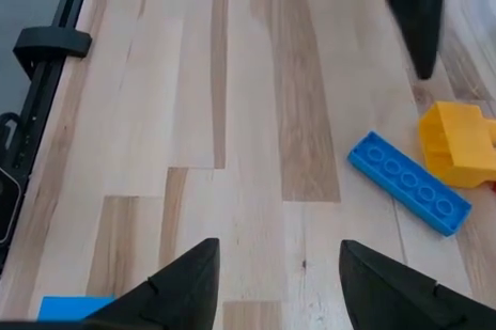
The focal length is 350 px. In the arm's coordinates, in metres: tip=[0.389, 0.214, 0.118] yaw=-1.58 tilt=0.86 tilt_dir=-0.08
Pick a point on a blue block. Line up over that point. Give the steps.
Blue block: pixel (432, 201)
Where the gripper would land: (248, 318)
Offset right in the picture: about 0.141 m
Offset up in the picture: about 0.085 m
Picture right, in the arm's axes = (cos(yaw), sin(yaw)) = (cos(-1.58), sin(-1.58)) = (-0.009, -1.000)
Picture up, in the arm's axes = (-sin(yaw), cos(yaw)) = (1.000, -0.009)
Move = offset right * picture right + offset up * picture up = 0.141 * (-0.009, -1.000) + 0.085 * (1.000, -0.009) = (0.084, -0.142) m
Goal = tip + move = (0.389, 0.214) + (0.084, -0.142) = (0.473, 0.072) m
Length of the move = sqrt(0.084^2 + (-0.142)^2) = 0.165 m
Already lined up (within 0.02 m)? 0.165 >= 0.02, so no
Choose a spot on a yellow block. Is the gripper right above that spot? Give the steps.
Yellow block: pixel (460, 135)
Where the gripper would land: (248, 318)
Offset right in the picture: about 0.166 m
Offset up in the picture: about 0.135 m
Picture right, in the arm's axes = (cos(yaw), sin(yaw)) = (cos(-1.58), sin(-1.58)) = (-0.009, -1.000)
Picture up, in the arm's axes = (-sin(yaw), cos(yaw)) = (1.000, -0.009)
Move = offset right * picture right + offset up * picture up = 0.166 * (-0.009, -1.000) + 0.135 * (1.000, -0.009) = (0.134, -0.167) m
Goal = tip + move = (0.389, 0.214) + (0.134, -0.167) = (0.523, 0.047) m
Length of the move = sqrt(0.134^2 + (-0.167)^2) = 0.214 m
Lined up (within 0.02 m)? 0.214 >= 0.02, so no
